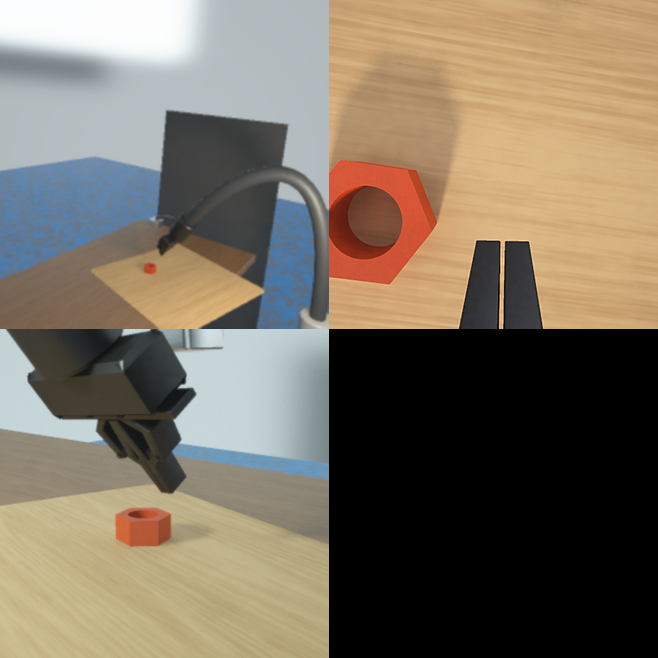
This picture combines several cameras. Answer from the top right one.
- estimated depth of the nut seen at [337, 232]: 0.127 m
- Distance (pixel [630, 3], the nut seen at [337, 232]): 0.145 m
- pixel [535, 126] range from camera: 0.145 m
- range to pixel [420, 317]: 0.141 m
